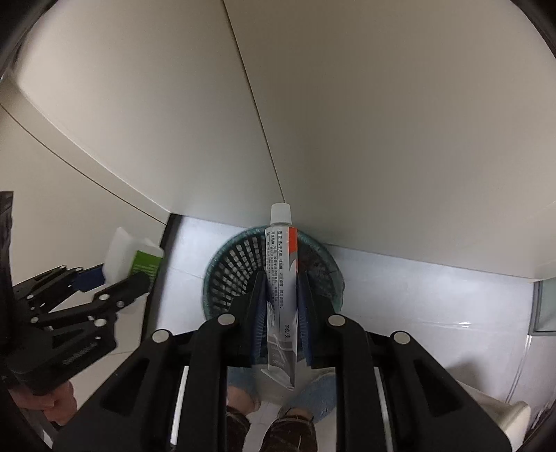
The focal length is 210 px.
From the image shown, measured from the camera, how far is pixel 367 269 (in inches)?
23.66

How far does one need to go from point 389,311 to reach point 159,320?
80.0 centimetres

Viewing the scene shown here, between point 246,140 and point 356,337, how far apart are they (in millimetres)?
208

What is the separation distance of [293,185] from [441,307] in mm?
643

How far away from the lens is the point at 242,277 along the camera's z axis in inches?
22.23

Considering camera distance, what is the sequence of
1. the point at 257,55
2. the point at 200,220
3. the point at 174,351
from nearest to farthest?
the point at 174,351, the point at 257,55, the point at 200,220

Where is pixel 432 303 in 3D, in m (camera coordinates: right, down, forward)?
(0.481, 0.248, 0.534)

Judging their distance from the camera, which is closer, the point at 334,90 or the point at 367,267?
the point at 334,90

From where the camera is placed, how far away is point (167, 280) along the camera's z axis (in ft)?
2.28

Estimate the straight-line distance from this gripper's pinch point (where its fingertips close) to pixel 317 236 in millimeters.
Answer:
379

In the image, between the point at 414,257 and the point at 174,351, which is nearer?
the point at 174,351

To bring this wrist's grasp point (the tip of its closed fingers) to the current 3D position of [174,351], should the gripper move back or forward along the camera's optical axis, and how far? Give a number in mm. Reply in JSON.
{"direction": "back", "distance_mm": 68}

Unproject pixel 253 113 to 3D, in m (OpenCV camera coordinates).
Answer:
(-0.026, -0.100, 0.171)

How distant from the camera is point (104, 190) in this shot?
37.5 cm

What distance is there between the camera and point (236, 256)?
0.48 meters

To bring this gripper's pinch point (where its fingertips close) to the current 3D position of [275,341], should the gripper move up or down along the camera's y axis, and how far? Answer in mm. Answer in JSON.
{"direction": "down", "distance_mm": 32}

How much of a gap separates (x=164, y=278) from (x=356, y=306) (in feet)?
2.21

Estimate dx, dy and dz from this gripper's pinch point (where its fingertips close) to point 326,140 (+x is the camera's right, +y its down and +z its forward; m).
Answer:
(0.039, -0.117, 0.056)

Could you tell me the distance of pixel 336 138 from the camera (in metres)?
0.18

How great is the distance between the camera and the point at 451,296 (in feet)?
1.72

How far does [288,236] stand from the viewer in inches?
4.68

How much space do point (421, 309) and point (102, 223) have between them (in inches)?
36.79

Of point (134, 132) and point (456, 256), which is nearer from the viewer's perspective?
point (134, 132)

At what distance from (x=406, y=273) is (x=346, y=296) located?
0.21 metres

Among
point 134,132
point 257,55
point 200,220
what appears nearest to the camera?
point 257,55

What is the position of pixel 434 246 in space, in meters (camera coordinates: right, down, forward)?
(0.323, 0.043, 0.373)

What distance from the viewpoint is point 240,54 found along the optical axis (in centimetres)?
10.9
